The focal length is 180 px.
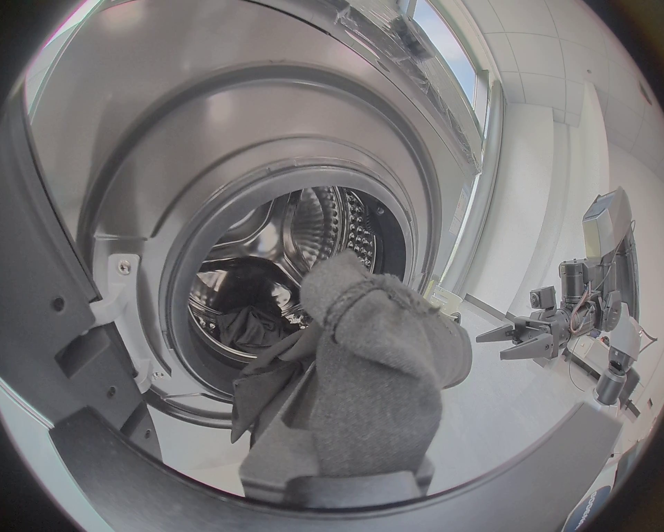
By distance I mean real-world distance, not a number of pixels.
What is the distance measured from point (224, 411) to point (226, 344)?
6.54 inches

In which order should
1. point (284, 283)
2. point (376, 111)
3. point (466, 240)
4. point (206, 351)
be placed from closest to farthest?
point (376, 111) → point (206, 351) → point (284, 283) → point (466, 240)

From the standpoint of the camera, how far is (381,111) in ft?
0.42

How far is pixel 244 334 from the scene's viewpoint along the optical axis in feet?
1.17

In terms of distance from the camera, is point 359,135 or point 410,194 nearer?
point 359,135

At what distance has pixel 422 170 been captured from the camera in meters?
0.19

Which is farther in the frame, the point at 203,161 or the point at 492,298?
the point at 492,298

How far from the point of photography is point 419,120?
14.7 cm

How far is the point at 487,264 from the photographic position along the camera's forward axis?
1.65 m

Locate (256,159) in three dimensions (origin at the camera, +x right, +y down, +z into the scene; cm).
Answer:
(-5.0, -7.1, 10.2)

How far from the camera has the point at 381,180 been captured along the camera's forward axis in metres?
0.16

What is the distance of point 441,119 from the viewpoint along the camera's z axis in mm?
161

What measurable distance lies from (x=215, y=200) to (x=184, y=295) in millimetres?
72

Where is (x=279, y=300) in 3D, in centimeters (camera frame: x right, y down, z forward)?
(-15.3, 10.1, 51.6)

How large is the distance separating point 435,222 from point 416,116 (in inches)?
6.36

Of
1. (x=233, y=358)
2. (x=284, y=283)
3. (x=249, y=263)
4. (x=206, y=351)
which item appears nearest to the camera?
(x=206, y=351)

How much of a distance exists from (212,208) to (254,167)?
38 millimetres

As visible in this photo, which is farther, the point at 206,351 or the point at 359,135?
the point at 206,351

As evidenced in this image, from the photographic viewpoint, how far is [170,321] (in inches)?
4.11

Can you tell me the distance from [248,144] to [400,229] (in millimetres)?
183

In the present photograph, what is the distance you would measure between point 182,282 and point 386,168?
0.21m

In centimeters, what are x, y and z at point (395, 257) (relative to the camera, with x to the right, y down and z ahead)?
(9.8, -1.4, 26.2)

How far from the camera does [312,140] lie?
11.8 cm
